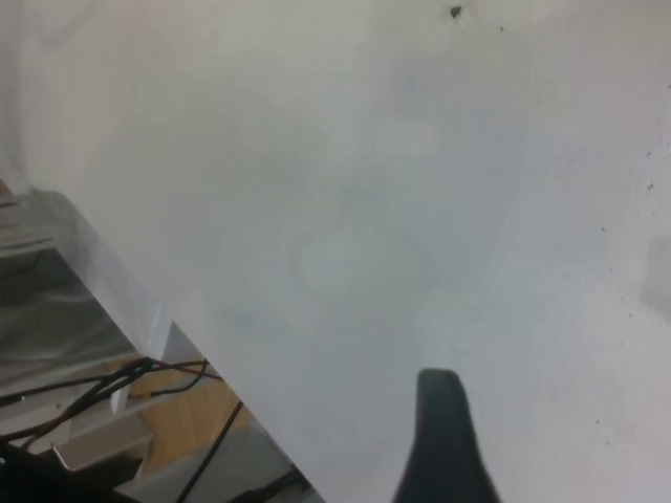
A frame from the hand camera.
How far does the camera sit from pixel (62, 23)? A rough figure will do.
~419 millimetres

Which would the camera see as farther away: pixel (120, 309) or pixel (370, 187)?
pixel (120, 309)

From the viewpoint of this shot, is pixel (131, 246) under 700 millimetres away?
yes

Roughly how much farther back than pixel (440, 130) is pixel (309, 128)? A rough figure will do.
~46 millimetres

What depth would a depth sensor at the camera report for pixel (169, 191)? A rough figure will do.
~373 millimetres

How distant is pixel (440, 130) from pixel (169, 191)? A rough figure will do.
~190 millimetres

